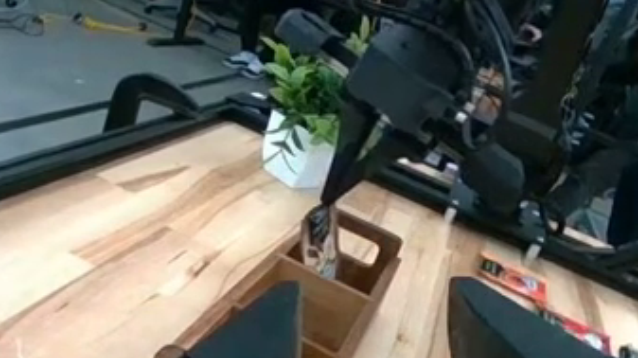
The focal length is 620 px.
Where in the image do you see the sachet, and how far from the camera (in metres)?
(320, 243), 0.422 metres

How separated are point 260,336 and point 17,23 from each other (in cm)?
424.0

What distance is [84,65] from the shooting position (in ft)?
11.832

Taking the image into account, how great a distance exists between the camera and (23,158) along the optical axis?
0.480m

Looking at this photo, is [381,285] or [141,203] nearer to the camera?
[381,285]

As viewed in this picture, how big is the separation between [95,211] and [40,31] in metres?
3.795

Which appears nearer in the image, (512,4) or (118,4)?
(512,4)

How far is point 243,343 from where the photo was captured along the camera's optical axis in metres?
0.078

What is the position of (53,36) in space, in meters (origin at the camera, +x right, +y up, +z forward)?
(-1.640, 0.876, 3.838)

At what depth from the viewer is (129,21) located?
4.497m

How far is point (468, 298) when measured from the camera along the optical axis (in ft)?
0.313

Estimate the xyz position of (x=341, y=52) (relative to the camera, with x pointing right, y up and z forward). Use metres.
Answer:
(0.015, 0.081, 0.400)

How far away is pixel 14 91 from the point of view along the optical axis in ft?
9.556

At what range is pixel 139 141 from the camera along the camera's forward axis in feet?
2.015

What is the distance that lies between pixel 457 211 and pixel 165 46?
394.3cm

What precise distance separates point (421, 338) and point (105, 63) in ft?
12.118

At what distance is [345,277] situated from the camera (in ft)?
1.574

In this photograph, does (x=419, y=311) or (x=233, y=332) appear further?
(x=419, y=311)
